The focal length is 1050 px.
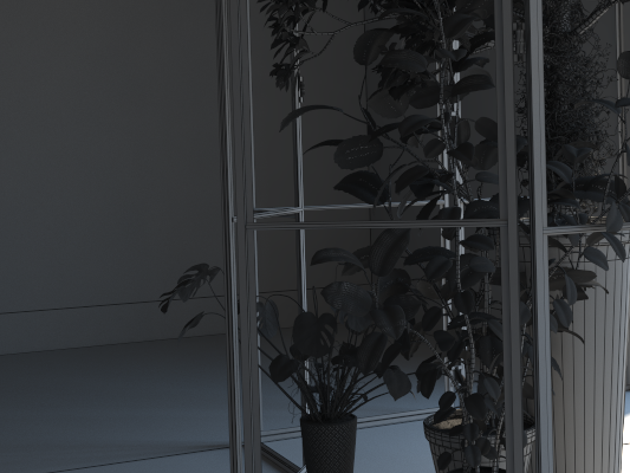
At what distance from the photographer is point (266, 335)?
424cm

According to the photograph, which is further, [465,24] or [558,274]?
[558,274]

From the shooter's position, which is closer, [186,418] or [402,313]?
[402,313]

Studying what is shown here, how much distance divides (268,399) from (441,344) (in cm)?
302

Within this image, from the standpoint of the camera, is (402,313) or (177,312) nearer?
(402,313)

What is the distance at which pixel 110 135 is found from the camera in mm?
8269

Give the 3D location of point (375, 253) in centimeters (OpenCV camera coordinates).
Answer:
(18, 5, 304)

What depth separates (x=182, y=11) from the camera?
8443 mm

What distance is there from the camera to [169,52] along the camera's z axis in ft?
27.6

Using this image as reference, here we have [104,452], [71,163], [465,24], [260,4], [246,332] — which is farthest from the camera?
[260,4]

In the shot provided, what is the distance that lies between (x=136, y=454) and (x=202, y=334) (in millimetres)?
3601

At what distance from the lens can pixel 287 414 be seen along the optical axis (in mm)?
5750

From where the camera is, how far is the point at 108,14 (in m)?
8.21

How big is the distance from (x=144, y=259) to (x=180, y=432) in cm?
316

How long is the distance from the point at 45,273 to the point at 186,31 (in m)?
2.22

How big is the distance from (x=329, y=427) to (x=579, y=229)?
1408 millimetres

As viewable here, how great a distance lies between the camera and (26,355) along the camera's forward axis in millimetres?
7969

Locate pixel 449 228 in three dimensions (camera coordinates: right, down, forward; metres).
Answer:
(0.39, -0.02, 3.03)

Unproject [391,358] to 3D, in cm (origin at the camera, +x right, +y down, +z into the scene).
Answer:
(24, 39, 334)

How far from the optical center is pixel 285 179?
8.85 meters

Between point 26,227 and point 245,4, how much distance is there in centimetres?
540

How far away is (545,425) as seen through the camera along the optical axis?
2.91m

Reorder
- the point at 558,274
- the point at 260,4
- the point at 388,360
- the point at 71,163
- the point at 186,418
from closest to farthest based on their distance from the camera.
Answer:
the point at 388,360 < the point at 558,274 < the point at 186,418 < the point at 71,163 < the point at 260,4
